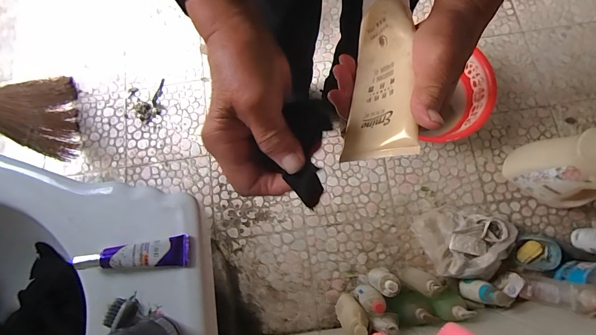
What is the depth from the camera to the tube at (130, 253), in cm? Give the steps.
Edges: (72, 258), (189, 251)
Physical span parallel to the image plane ≈ 10.5 cm
Span in pixels = √((189 - 72)² + (258 - 251)²) = 117 px
Focal length ≈ 310 px
Distance from the camera = focal length · physical span / span in pixels = 310 · 10.5 / 117 = 27.8 cm
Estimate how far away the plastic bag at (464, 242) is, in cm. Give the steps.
Edges: (412, 223), (513, 246)
Physical span parallel to the image plane ≈ 31.3 cm
Span in pixels = √((513 - 412)² + (246 - 223)²) = 104 px
Distance from the camera = focal length · physical span / span in pixels = 310 · 31.3 / 104 = 93.3 cm
